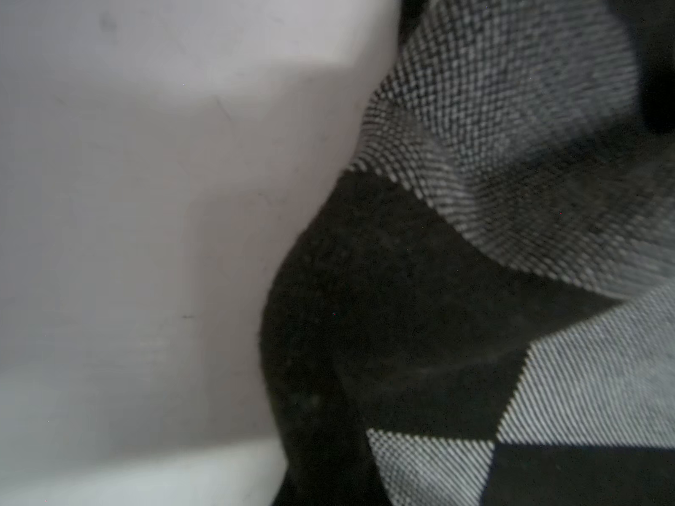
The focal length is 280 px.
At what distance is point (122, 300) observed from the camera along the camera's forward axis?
3.06 inches

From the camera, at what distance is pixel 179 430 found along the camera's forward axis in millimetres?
90

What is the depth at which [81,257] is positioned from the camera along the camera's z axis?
0.07 metres

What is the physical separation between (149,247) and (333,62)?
2.71 inches

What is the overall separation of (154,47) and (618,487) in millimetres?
201

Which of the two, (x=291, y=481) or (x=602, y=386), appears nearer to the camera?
(x=291, y=481)

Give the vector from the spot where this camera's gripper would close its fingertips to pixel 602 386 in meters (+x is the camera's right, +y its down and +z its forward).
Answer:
(0.090, -0.007, 0.000)

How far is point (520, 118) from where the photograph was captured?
6.7 cm

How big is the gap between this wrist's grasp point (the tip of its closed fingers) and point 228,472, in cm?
4.2

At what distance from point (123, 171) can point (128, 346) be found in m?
0.05

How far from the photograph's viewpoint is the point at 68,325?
76 millimetres

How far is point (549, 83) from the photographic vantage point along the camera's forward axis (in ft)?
0.22

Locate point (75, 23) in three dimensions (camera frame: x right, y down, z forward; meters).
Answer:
(-0.060, -0.049, 0.063)

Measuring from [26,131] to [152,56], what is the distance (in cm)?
3.3

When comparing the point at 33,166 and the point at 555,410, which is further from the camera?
the point at 555,410

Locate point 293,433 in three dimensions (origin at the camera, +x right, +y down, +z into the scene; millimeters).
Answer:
(-10, 40, 68)

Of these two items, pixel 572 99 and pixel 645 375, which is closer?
pixel 572 99

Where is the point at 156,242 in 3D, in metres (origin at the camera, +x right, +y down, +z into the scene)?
(-0.049, -0.003, 0.077)

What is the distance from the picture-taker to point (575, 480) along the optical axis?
0.10 meters

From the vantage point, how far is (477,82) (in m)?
0.07

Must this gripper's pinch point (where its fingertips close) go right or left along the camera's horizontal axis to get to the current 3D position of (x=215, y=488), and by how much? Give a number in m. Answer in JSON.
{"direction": "left", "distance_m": 0.040}

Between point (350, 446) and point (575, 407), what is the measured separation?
80 millimetres

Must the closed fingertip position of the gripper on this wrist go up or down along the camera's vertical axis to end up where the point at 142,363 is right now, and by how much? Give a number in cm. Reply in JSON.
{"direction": "up", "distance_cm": 1.8}

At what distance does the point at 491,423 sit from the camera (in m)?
0.10

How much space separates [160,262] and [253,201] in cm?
3.0
